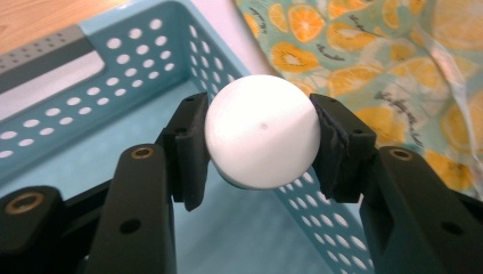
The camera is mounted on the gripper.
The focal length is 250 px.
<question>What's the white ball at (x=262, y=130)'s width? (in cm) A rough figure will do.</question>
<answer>4 cm</answer>
